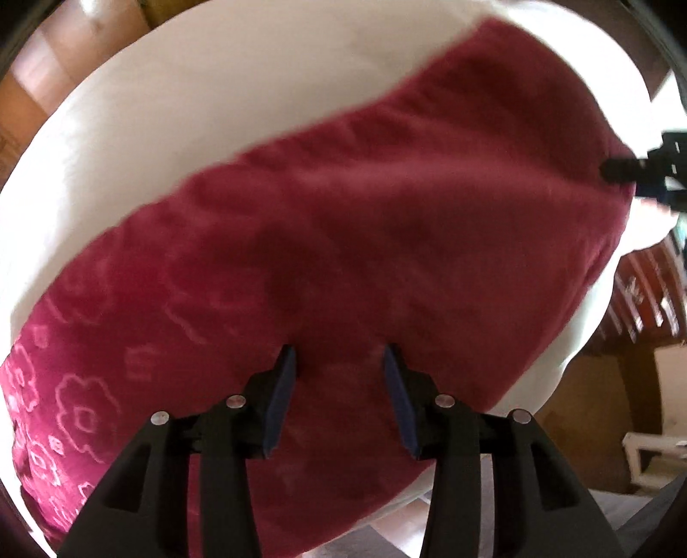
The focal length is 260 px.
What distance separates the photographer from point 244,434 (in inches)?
2.61

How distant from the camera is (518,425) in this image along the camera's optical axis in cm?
6.1

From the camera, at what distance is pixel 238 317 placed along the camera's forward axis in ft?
0.425

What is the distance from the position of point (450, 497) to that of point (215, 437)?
2.40 inches

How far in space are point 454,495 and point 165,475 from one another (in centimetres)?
7.1

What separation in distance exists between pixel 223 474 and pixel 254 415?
2.6 centimetres

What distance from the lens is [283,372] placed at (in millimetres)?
99

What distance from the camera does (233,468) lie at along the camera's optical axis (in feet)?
0.165

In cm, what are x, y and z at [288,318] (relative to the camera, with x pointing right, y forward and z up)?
(-2.5, 12.9, -1.6)

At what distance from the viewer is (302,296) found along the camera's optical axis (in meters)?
0.130

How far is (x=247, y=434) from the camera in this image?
6.7 centimetres

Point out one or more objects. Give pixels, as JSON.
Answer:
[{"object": "white cloth", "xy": [214, 107]}, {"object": "dark patterned rug", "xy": [644, 309]}]

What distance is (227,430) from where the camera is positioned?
63 millimetres

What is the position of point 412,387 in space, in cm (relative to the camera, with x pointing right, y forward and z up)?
(2.5, 8.7, -3.5)
